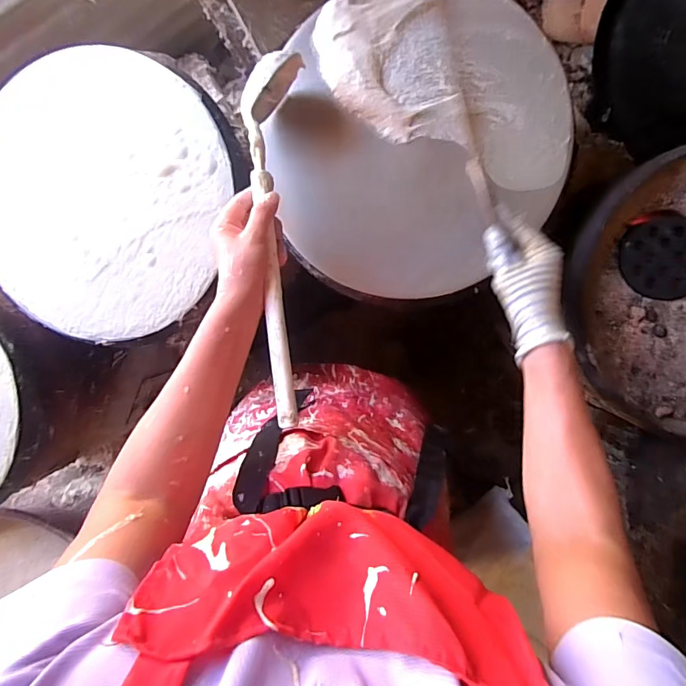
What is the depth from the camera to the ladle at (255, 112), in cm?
47.1
